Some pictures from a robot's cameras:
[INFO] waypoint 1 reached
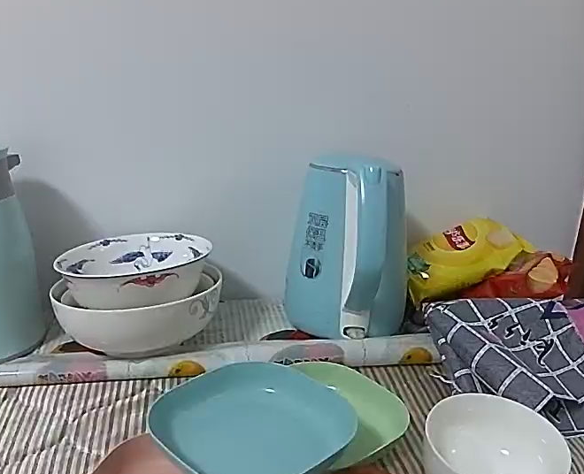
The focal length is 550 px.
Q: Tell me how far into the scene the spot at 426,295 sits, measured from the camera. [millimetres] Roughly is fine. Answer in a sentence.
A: The estimated depth of the spot at 426,295 from the camera is 662 millimeters.
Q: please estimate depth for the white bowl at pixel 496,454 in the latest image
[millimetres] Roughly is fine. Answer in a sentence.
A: From the look of it, the white bowl at pixel 496,454 in the latest image is 410 millimeters from the camera.
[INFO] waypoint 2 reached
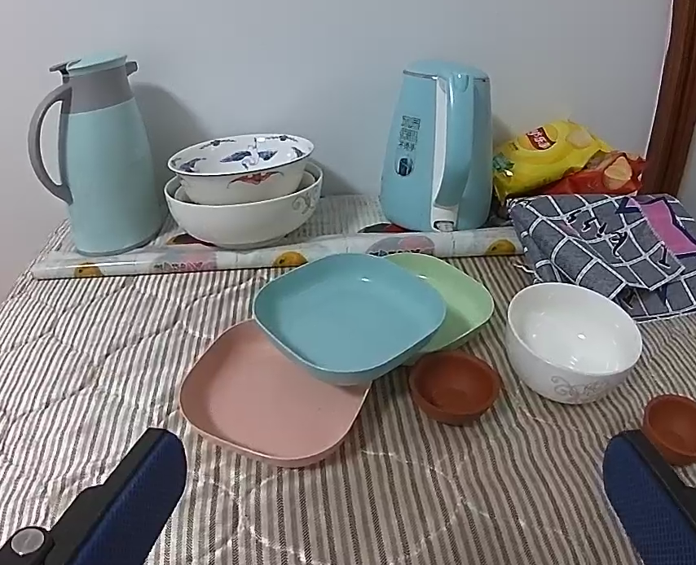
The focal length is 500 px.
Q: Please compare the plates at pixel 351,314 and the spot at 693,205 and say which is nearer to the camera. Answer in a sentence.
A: In the comparison between the plates at pixel 351,314 and the spot at 693,205, the closer to the camera is the plates at pixel 351,314.
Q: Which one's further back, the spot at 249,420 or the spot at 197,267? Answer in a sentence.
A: Ranking the spot at 249,420 and the spot at 197,267 by depth, the farther comes out as the spot at 197,267.
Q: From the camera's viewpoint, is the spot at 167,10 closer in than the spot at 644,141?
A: Yep
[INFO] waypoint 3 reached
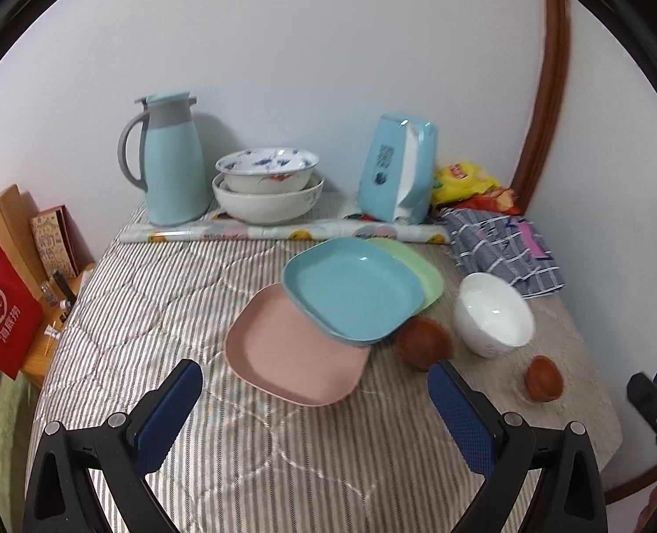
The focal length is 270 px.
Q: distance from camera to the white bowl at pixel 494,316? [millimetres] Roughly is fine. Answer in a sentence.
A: The white bowl at pixel 494,316 sits 329 millimeters from the camera.
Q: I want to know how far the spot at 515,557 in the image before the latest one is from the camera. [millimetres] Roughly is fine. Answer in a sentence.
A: From the look of it, the spot at 515,557 in the image before the latest one is 282 millimeters from the camera.
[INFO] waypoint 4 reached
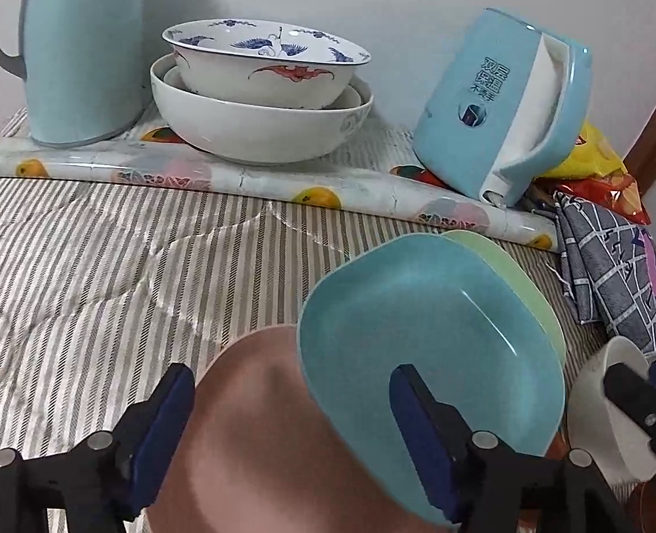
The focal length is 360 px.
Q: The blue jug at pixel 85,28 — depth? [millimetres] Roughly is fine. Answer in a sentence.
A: From where the picture was taken, the blue jug at pixel 85,28 is about 187 millimeters away.
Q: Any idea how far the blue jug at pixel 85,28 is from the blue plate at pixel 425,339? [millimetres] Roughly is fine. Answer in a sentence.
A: A string stretched from the blue jug at pixel 85,28 to the blue plate at pixel 425,339 would measure 338 millimeters.
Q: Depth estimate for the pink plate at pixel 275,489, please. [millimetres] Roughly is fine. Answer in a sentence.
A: The range from the camera to the pink plate at pixel 275,489 is 149 millimeters.
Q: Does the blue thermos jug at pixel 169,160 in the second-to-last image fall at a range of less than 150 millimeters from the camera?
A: Nope
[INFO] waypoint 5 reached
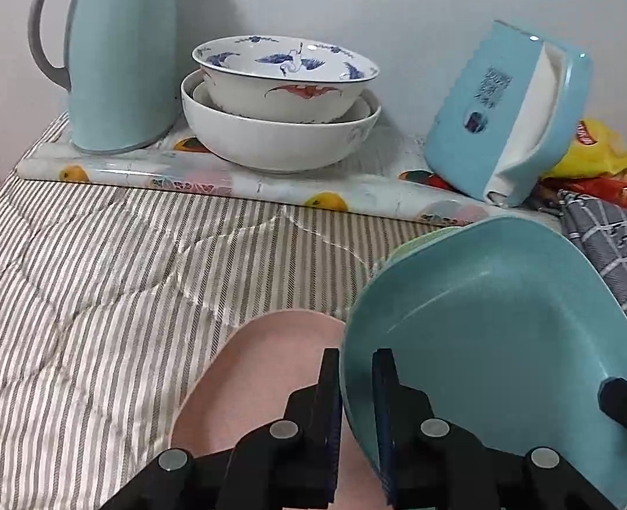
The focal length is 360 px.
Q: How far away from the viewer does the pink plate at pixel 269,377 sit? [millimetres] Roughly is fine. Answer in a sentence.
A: The pink plate at pixel 269,377 lies at roughly 207 millimeters from the camera.
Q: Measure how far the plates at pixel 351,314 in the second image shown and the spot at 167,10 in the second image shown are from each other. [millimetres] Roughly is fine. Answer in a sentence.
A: The spot at 167,10 in the second image shown lies at a distance from the plates at pixel 351,314 in the second image shown of about 479 millimeters.
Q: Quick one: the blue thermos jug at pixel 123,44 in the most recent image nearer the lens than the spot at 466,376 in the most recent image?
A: Nope
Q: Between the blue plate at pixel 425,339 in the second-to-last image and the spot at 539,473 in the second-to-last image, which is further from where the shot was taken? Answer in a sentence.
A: Out of the spot at 539,473 in the second-to-last image and the blue plate at pixel 425,339 in the second-to-last image, the one further from the camera is the blue plate at pixel 425,339 in the second-to-last image.
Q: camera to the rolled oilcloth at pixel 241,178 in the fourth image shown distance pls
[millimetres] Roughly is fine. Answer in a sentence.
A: The distance between the camera and the rolled oilcloth at pixel 241,178 in the fourth image shown comes out to 257 millimeters.
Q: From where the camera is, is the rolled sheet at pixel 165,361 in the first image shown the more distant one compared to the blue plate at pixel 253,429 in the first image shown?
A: Yep
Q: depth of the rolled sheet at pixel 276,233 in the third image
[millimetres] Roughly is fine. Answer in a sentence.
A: The depth at the rolled sheet at pixel 276,233 in the third image is 423 millimeters.
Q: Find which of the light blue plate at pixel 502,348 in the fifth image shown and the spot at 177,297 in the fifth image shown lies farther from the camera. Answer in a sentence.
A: Ranking the light blue plate at pixel 502,348 in the fifth image shown and the spot at 177,297 in the fifth image shown by depth, the farther comes out as the spot at 177,297 in the fifth image shown.
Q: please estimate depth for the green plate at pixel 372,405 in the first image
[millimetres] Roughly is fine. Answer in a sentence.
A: The range from the camera to the green plate at pixel 372,405 in the first image is 481 millimeters.
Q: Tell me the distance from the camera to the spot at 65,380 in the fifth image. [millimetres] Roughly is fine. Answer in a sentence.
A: The spot at 65,380 in the fifth image has a depth from the camera of 184 millimeters.
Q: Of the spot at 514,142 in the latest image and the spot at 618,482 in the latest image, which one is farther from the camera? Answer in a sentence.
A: Depth comparison of the spot at 618,482 in the latest image and the spot at 514,142 in the latest image: the farther is the spot at 514,142 in the latest image.
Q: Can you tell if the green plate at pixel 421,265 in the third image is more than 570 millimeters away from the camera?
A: Nope
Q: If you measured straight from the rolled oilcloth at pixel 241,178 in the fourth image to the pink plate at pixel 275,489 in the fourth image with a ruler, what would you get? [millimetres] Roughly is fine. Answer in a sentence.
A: The vector from the rolled oilcloth at pixel 241,178 in the fourth image to the pink plate at pixel 275,489 in the fourth image has a length of 211 millimeters.
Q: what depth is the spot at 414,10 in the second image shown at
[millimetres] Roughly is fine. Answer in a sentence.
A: The spot at 414,10 in the second image shown lies at roughly 605 millimeters from the camera.
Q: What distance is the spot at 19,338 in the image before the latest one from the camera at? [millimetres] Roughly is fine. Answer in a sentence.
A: From where the picture was taken, the spot at 19,338 in the image before the latest one is about 152 millimeters away.
